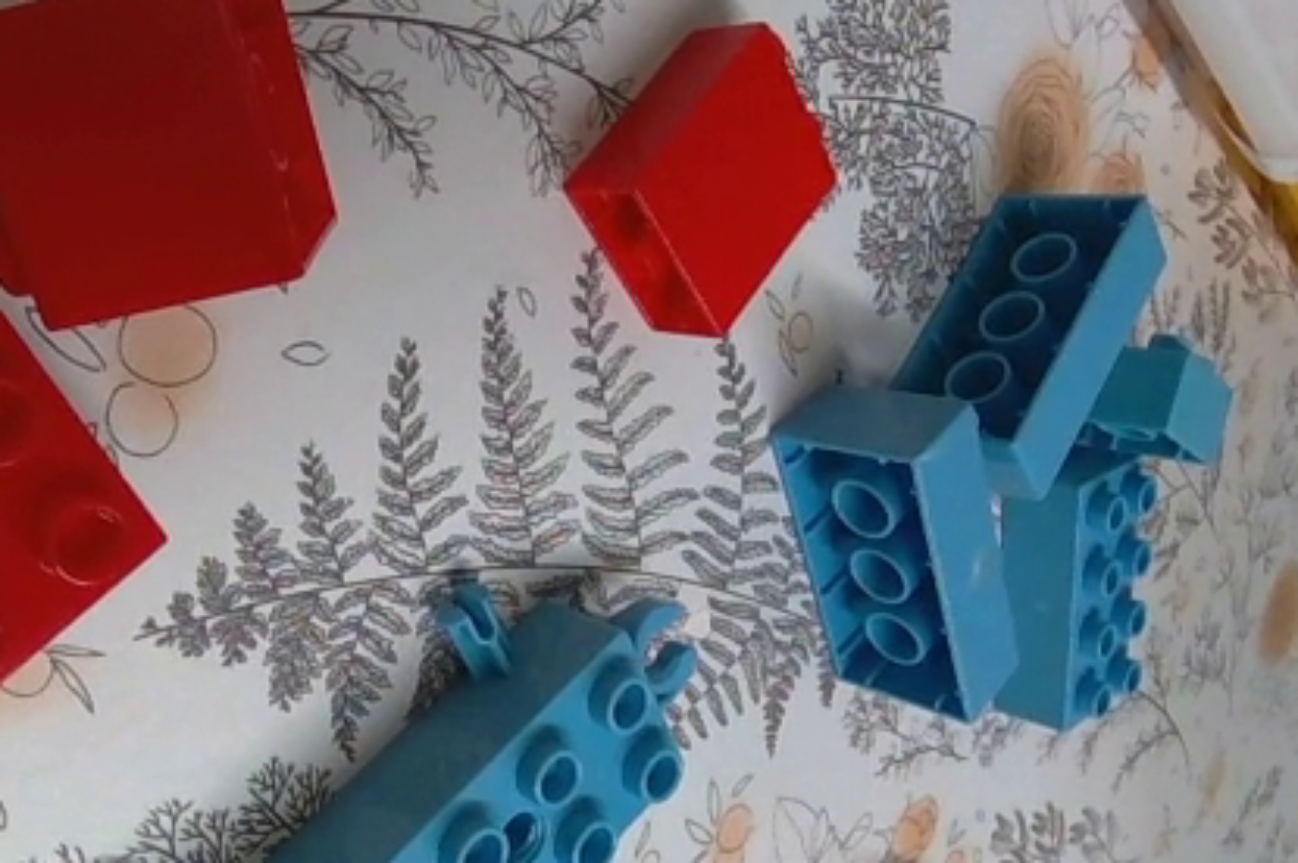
From the image, the width of the long blue lego located at x=880, y=467 is estimated at 1.4 inches.
